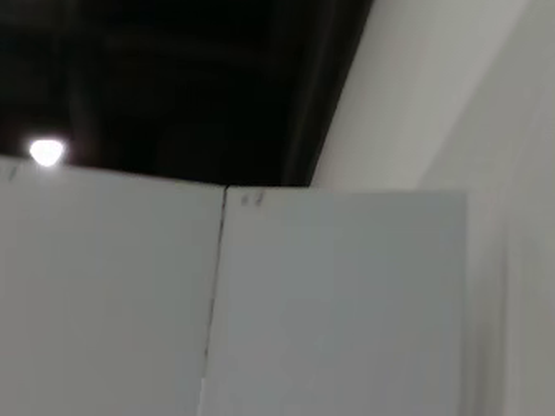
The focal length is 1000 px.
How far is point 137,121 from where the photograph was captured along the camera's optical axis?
190.65 inches

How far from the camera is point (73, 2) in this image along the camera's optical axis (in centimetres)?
426.0

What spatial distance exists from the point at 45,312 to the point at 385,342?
1.645ft

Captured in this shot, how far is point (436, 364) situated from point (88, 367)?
0.505 metres

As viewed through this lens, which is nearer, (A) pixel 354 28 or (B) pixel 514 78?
(B) pixel 514 78

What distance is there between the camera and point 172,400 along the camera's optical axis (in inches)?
57.01

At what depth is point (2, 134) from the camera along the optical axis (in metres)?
4.988

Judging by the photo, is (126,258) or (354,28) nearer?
(126,258)

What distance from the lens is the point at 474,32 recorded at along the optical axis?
59.89 inches

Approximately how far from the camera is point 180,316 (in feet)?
4.854

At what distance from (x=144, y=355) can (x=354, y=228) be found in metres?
0.359

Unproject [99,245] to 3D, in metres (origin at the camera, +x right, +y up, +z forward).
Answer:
(-0.264, -0.056, 1.514)

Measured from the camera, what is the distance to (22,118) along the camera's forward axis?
489.7cm

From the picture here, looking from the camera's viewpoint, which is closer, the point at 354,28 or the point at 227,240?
the point at 227,240

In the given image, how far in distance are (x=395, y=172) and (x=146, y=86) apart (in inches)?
108.95

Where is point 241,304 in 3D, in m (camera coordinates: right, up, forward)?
(-0.052, -0.142, 1.467)

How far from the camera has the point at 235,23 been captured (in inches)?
165.70

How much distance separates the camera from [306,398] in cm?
140.7

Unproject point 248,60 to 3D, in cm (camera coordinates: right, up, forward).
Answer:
(-11.9, 61.9, 427.2)

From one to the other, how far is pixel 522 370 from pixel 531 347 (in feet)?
0.114

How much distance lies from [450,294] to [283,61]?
295.9 cm
